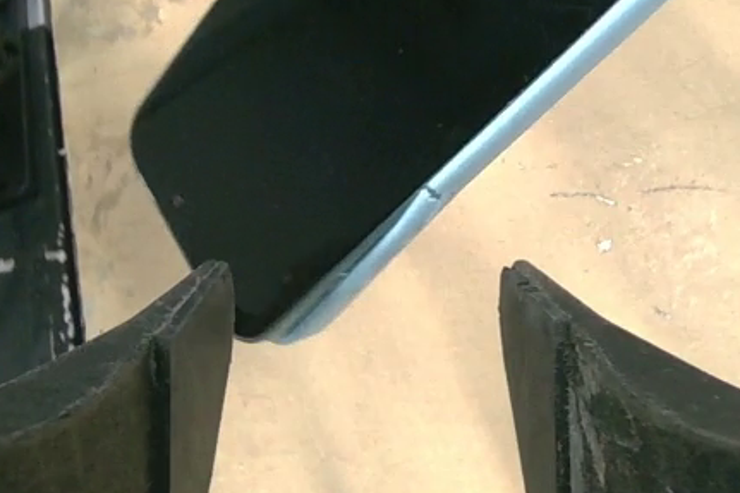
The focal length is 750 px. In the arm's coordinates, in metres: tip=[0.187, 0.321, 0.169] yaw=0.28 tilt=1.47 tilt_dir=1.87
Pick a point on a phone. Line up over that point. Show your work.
Phone: pixel (352, 83)
Going straight down, the gripper lands at: (373, 289)
Offset right in the image ≈ 0.001 m
Offset up in the image ≈ 0.034 m
Image right, in the arm's axes = (cos(yaw), sin(yaw)) = (cos(0.28), sin(0.28)) = (0.961, 0.276)
Image up, in the arm's axes = (-sin(yaw), cos(yaw)) = (-0.276, 0.961)
Move = offset right × image right + offset up × image up = 0.001 × (0.961, 0.276) + 0.034 × (-0.276, 0.961) = (-0.008, 0.033) m
New position = tip + move = (0.187, 0.321) + (-0.008, 0.033) = (0.179, 0.354) m
Length of the move = √((-0.008)² + 0.033²) = 0.034 m
Lined up before moving (within 0.02 m)? 0.034 ≥ 0.02, so no
